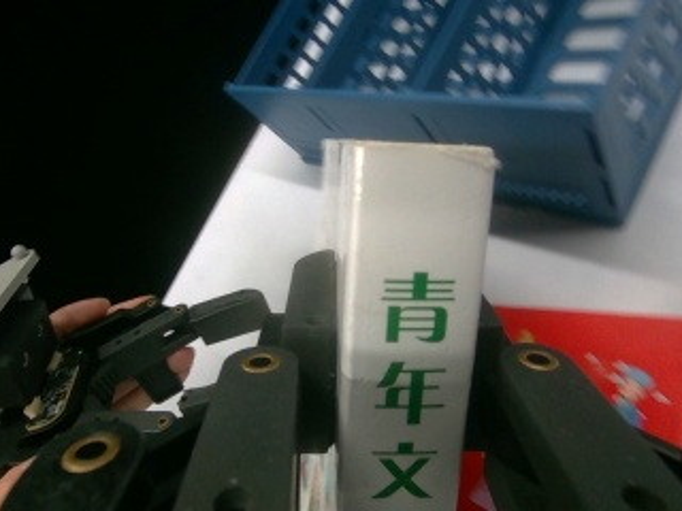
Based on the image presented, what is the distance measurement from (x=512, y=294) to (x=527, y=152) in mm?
79

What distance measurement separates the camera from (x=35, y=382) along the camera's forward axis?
7.86 inches

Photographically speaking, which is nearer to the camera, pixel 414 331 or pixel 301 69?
pixel 414 331

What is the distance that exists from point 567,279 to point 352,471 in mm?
200

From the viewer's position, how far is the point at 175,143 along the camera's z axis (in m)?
1.012

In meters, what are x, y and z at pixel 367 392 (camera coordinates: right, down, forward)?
(0.004, 0.021, 0.070)

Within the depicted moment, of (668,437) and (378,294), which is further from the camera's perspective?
(668,437)

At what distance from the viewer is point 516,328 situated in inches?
7.94

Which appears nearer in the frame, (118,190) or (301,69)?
(301,69)

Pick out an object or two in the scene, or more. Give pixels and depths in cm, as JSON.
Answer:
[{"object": "red book", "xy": [627, 363], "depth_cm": 16.3}]

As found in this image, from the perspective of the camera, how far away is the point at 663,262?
216mm

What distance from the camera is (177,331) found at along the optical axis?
0.782 feet

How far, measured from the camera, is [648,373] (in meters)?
0.156

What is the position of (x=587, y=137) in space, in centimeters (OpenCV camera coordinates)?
(9.4, -4.5, 17.9)

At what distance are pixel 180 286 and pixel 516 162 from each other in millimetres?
320

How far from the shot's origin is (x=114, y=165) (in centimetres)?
95.5

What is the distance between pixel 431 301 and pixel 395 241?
0.035ft

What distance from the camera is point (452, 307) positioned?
0.069m
